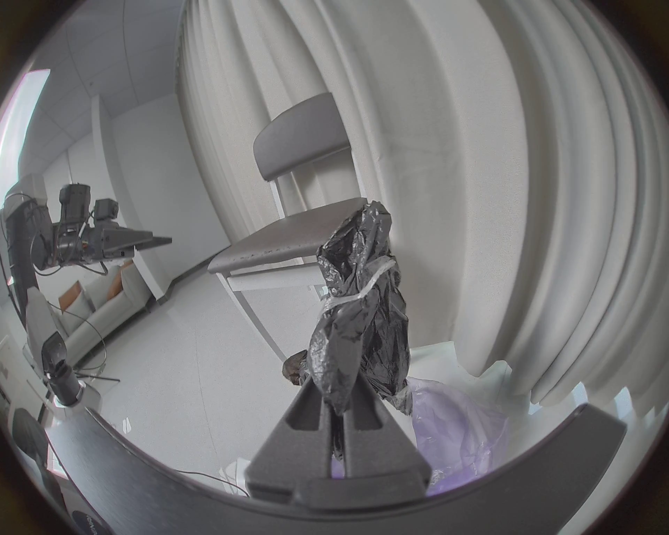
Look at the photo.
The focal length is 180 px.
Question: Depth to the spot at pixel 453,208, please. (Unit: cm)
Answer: That's 29.4 centimetres.

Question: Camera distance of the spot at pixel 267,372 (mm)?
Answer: Depth: 605 millimetres.

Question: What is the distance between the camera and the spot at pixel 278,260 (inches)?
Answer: 12.3 inches from the camera.

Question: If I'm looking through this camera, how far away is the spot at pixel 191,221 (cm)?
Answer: About 205.4 centimetres.

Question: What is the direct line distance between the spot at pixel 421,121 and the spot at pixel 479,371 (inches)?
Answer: Looks like 22.1 inches.

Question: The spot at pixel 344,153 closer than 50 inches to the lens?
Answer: yes

